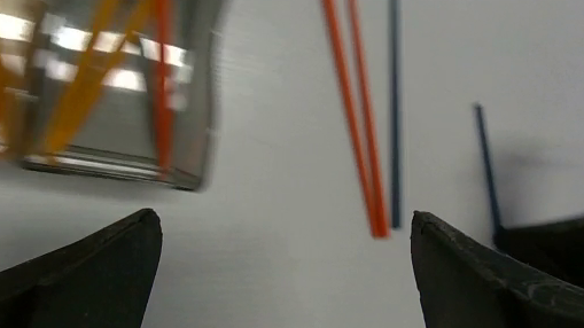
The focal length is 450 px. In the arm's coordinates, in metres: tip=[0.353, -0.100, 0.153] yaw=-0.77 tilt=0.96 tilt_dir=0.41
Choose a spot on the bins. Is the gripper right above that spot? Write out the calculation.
Bins: pixel (126, 120)
Spot straight below the gripper: (184, 193)
Gap right in the picture: about -0.033 m
Gap up in the picture: about 0.042 m
Picture right, in the arm's axes = (cos(yaw), sin(yaw)) = (cos(-0.77), sin(-0.77)) = (0.718, -0.696)
Picture up, in the arm's axes = (-sin(yaw), cos(yaw)) = (0.696, 0.718)
Move = gap right * picture right + gap up * picture up = -0.033 * (0.718, -0.696) + 0.042 * (0.696, 0.718) = (0.006, 0.053) m
New position = tip + move = (0.353, -0.100) + (0.006, 0.053) = (0.359, -0.047) m
Distance to move = sqrt(0.006^2 + 0.053^2) = 0.053 m
Lined up (within 0.02 m)? 0.053 >= 0.02, so no
